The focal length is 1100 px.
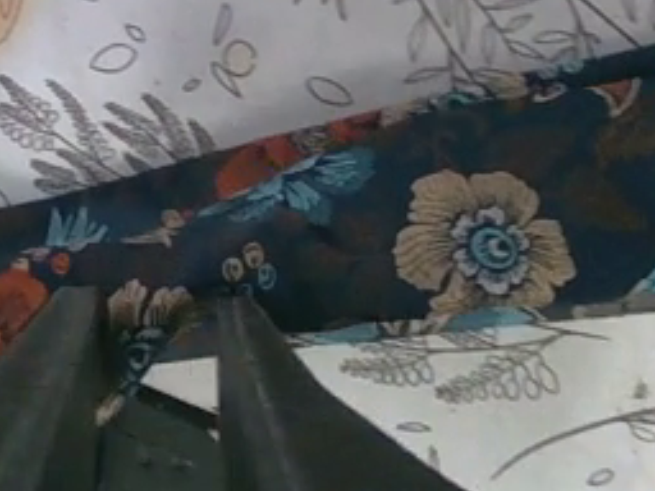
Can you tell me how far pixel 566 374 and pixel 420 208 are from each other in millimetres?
38

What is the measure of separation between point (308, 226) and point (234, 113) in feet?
0.094

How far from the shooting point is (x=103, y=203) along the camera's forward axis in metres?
0.193

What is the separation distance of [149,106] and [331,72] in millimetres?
34

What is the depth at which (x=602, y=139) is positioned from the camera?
0.164 m

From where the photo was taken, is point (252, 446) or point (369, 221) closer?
point (252, 446)

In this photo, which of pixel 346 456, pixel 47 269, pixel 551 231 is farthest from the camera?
pixel 47 269

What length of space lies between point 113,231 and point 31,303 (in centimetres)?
1.9

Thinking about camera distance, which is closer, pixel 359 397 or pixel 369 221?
pixel 369 221

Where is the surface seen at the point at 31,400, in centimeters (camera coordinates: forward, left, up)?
(10.2, 2.8, -1.5)

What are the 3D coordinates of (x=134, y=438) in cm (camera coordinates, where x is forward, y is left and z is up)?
(20.6, 3.7, -3.6)

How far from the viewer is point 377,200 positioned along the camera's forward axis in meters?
0.171

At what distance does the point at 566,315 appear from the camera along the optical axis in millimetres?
171

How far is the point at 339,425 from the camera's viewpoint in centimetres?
10.0

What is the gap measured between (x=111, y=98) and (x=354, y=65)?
0.045 metres

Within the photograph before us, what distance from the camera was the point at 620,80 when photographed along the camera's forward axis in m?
0.167

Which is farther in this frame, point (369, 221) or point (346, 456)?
point (369, 221)

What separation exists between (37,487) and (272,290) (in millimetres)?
92

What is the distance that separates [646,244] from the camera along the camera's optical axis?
0.536 ft

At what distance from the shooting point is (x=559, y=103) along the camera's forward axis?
0.166 meters

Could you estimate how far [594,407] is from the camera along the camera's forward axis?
0.183m

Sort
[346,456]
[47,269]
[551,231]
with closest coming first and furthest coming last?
[346,456]
[551,231]
[47,269]

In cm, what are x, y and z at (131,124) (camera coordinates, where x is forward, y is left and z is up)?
(19.4, 3.5, 2.2)
